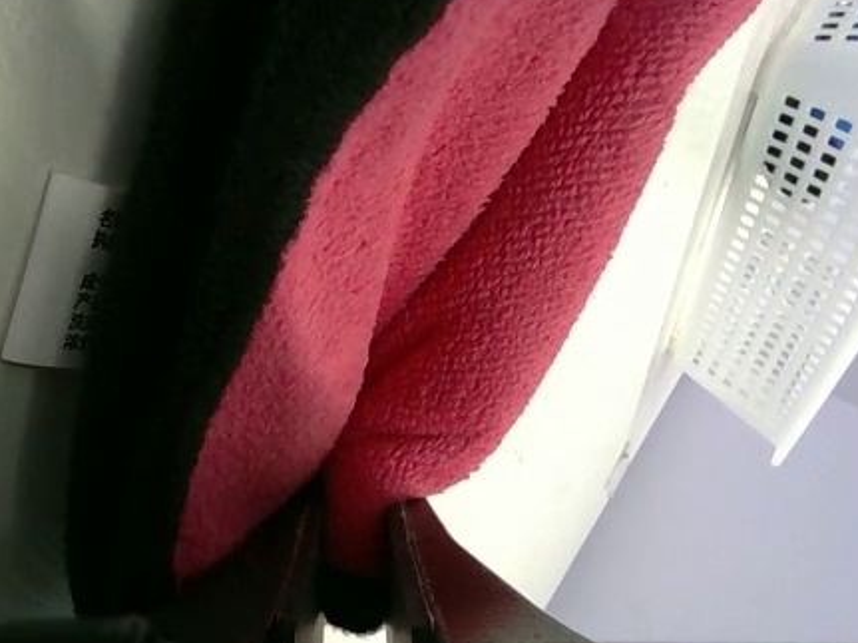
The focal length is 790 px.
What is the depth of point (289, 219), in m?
0.09
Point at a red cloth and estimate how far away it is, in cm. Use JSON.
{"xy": [472, 202], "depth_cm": 11.7}
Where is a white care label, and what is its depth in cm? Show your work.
Location: (56, 307)
Edge pixels: (40, 364), (91, 184)
Apparent span = √((91 − 40)² + (364 − 184)²) = 187 px
Physical span ≈ 2.1 cm
Distance = focal length × physical span ÷ apparent span = 790 × 2.1 ÷ 187 = 8.9 cm
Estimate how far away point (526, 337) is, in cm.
12.3
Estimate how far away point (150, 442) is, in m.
0.10
